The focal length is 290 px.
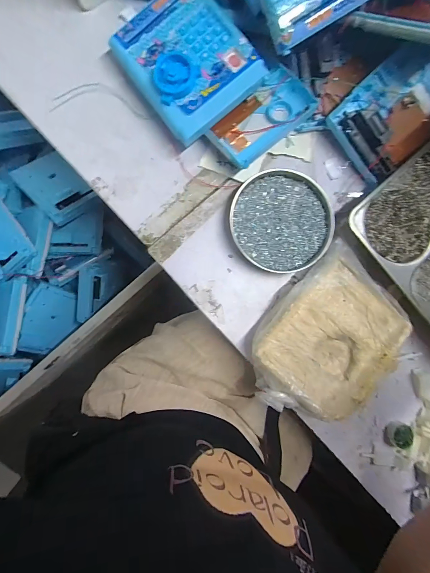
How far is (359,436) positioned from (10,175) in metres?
0.826

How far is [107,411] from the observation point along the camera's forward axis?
1.360 ft

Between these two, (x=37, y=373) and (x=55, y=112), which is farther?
(x=37, y=373)

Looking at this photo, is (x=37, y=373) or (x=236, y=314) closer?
(x=236, y=314)

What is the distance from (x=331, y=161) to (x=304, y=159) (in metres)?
0.040

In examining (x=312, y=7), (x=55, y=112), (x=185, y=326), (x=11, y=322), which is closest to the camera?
(x=312, y=7)

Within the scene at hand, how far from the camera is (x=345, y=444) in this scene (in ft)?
1.328

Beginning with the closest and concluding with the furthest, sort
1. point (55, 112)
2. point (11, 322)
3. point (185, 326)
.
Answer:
point (55, 112) < point (185, 326) < point (11, 322)

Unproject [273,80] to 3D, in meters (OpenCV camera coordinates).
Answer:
(0.077, -0.275, 0.388)

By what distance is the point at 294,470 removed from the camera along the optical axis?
45.9 cm

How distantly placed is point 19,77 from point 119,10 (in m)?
0.164

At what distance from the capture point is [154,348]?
0.469m

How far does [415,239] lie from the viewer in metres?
0.398

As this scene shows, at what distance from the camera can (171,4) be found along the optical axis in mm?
354

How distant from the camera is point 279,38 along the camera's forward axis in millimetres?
334

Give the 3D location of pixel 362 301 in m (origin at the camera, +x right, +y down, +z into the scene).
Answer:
(0.197, 0.020, 0.390)

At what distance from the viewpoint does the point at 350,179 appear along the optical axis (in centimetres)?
42.0

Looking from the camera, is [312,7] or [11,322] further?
[11,322]

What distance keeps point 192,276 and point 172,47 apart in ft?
0.917

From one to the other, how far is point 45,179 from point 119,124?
339 millimetres

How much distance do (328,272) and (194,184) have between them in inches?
8.50

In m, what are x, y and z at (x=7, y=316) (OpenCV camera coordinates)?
(-0.427, 0.063, 0.601)

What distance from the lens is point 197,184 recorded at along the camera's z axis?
39.5 centimetres
